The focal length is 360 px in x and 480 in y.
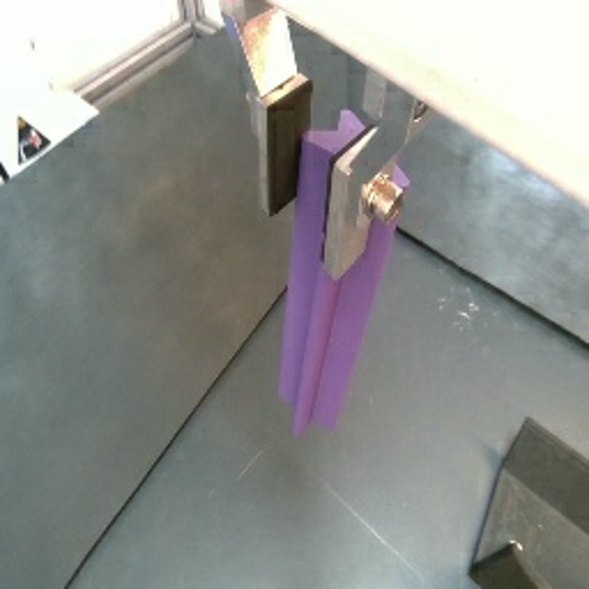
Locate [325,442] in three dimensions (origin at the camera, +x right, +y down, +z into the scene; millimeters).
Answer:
(36, 102, 336)

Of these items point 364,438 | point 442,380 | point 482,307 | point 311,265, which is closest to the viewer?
point 311,265

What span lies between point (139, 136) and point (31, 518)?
24.7cm

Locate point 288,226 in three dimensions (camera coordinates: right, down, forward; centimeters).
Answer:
(0.1, -6.1, 41.8)

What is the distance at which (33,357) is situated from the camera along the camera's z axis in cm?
27.2

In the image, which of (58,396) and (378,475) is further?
(378,475)

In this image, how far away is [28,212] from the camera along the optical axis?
10.72 inches

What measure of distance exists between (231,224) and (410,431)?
0.234 meters

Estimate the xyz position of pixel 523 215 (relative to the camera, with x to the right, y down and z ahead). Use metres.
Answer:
(0.259, -0.067, 0.391)

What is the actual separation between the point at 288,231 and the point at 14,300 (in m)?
0.262

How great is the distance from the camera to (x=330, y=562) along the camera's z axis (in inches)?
11.43

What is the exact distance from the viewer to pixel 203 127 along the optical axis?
1.173ft

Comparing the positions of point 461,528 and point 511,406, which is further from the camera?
point 511,406

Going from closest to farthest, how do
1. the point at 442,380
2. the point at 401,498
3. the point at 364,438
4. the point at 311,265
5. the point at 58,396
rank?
the point at 311,265
the point at 58,396
the point at 401,498
the point at 364,438
the point at 442,380

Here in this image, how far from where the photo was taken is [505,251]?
0.401 meters

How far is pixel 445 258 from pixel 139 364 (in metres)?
0.353

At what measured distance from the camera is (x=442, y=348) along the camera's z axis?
381 millimetres

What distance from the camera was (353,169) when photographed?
11.4 cm

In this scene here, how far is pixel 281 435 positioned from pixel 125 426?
139mm

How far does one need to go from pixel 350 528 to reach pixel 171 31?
2.602 ft

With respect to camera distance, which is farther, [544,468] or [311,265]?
[544,468]

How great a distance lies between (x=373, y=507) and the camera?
30.9 centimetres

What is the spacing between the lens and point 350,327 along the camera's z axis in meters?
0.189
